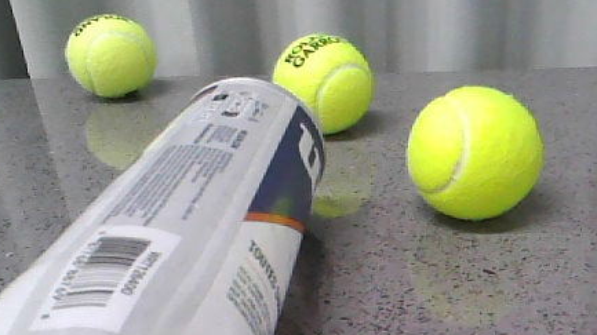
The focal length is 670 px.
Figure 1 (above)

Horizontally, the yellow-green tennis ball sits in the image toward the left.
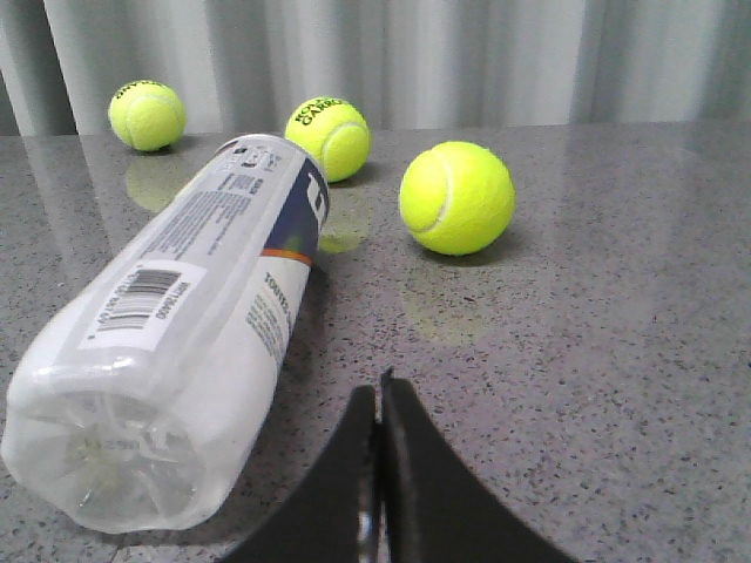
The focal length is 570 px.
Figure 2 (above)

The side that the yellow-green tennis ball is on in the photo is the left.
